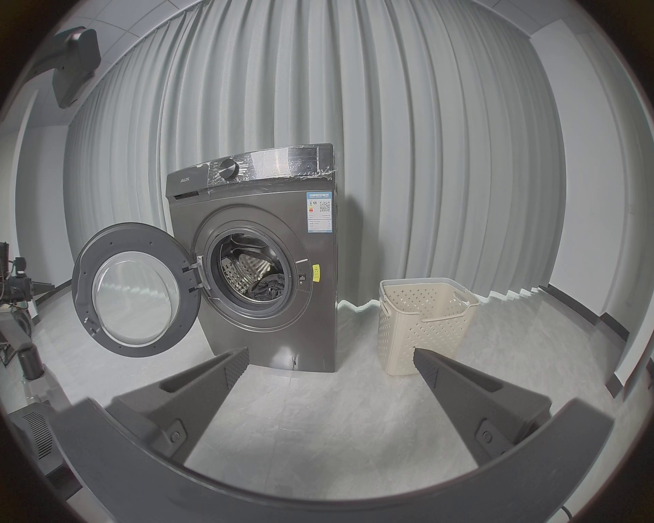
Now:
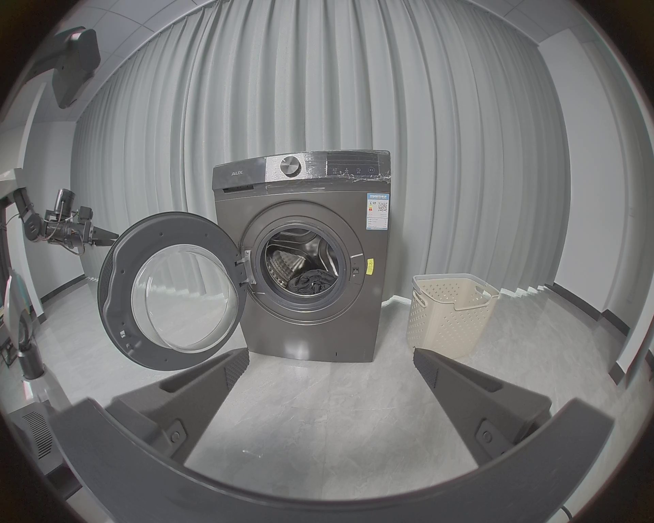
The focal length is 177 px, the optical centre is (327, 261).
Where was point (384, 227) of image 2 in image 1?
[328, 229]
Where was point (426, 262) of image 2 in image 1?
[405, 264]
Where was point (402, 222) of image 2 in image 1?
[377, 224]
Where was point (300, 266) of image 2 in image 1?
[267, 270]
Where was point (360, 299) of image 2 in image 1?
[311, 307]
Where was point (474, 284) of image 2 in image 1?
[453, 290]
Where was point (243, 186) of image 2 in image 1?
[190, 192]
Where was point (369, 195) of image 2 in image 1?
[309, 194]
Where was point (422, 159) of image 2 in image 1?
[397, 155]
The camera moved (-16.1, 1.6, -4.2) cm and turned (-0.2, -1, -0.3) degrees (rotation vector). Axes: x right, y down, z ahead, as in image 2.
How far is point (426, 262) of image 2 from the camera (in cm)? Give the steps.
Same point in image 1: (405, 264)
Lens distortion: too large to triangulate
Depth by eye: about 111.4 cm
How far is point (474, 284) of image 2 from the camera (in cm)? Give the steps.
Same point in image 1: (453, 290)
Lens distortion: too large to triangulate
Depth by eye: about 74.3 cm
